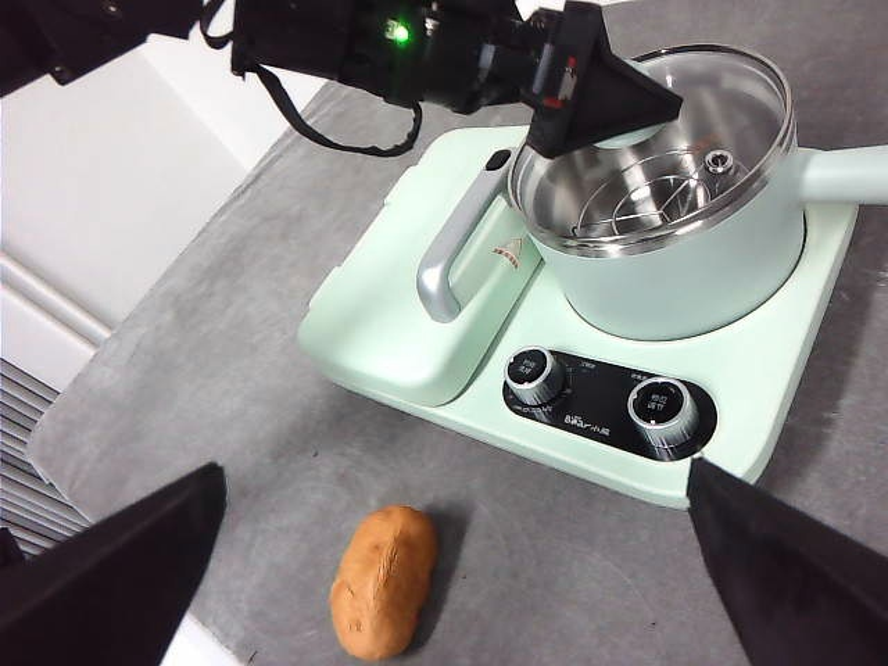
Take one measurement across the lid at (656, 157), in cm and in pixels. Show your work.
True span ~ 15.1 cm
Edge pixels: (546, 244), (773, 66)
Apparent span = sqrt((773 - 546)**2 + (244 - 66)**2) = 288 px
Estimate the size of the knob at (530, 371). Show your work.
True span ~ 3.7 cm
Edge pixels: (514, 353), (553, 397)
Apparent span = sqrt((553 - 514)**2 + (397 - 353)**2) = 59 px
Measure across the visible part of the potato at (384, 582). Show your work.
True span ~ 5.9 cm
Edge pixels: (340, 566), (426, 597)
Apparent span = sqrt((426 - 340)**2 + (597 - 566)**2) = 91 px
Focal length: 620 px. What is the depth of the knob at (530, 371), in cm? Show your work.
Distance from the camera = focal length * true span / apparent span = 620 * 3.7 / 59 = 38.9 cm
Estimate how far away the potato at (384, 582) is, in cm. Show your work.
Distance from the camera = focal length * true span / apparent span = 620 * 5.9 / 91 = 40.2 cm
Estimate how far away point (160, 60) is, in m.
1.354
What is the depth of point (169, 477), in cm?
61.9
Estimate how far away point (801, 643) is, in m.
0.088
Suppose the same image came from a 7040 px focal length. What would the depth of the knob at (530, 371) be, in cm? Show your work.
Distance from the camera = focal length * true span / apparent span = 7040 * 3.7 / 59 = 441.5 cm
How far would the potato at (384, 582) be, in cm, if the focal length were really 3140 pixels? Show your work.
Distance from the camera = focal length * true span / apparent span = 3140 * 5.9 / 91 = 203.6 cm
